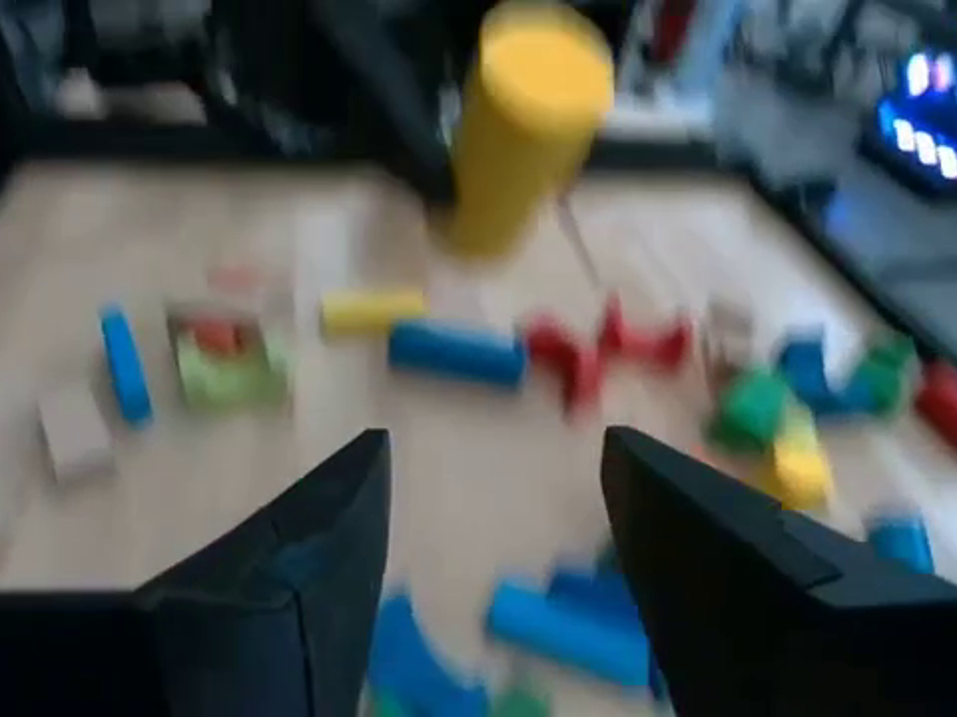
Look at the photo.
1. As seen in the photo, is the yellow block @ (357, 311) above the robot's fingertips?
yes
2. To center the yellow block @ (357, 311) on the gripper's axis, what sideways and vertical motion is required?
59 mm left; 73 mm down
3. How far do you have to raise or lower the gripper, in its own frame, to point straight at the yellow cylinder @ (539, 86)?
61 mm up
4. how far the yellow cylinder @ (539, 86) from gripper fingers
approximately 76 mm
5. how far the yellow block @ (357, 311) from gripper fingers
approximately 350 mm
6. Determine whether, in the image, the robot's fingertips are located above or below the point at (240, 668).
above
